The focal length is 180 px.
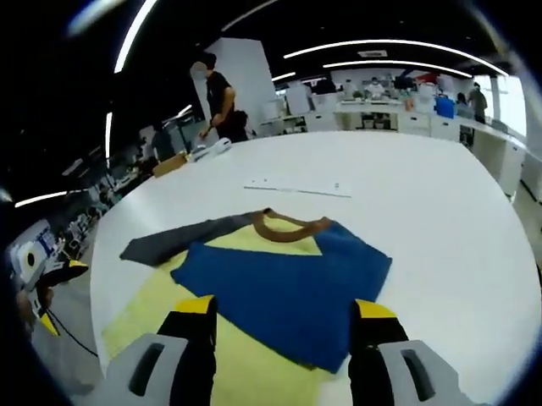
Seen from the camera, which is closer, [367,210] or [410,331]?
[410,331]

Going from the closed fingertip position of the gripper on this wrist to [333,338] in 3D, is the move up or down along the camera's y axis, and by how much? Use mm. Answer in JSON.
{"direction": "down", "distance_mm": 60}

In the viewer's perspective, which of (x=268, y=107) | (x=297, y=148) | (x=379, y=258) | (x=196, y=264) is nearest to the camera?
(x=379, y=258)

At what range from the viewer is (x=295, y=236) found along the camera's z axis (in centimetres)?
26.2

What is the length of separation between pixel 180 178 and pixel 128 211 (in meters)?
0.376

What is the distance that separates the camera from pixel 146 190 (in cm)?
96.3

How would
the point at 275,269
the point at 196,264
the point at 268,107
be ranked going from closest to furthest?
the point at 275,269
the point at 196,264
the point at 268,107

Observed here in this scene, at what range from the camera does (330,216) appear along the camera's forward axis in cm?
28.6

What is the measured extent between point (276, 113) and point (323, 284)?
2.690 metres

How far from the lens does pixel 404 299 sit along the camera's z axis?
0.144 metres

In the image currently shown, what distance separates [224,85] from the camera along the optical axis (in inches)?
44.37

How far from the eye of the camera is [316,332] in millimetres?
145

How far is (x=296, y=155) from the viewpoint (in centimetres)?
59.6

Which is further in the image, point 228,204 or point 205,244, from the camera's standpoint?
point 228,204

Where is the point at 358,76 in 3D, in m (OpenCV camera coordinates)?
(2.279, -4.009, 3.611)

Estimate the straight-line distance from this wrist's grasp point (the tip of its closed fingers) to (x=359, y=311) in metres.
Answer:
0.056

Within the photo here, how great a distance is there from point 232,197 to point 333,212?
260mm

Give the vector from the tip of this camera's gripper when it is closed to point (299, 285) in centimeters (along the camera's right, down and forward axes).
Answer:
(1.2, 2.6, 7.0)

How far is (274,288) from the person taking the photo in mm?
204

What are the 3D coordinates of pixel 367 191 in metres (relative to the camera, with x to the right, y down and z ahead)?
(0.170, -0.047, 0.312)

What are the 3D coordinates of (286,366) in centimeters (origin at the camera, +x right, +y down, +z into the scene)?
(0.7, 14.2, 12.5)

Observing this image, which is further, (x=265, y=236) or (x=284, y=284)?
(x=265, y=236)

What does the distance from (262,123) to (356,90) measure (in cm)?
342.0

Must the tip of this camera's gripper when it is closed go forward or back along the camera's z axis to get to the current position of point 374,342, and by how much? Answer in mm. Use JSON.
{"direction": "back", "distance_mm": 72}

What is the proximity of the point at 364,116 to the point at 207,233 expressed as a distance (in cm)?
467.0

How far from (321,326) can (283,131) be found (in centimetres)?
323.6

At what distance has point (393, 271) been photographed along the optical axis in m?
0.174
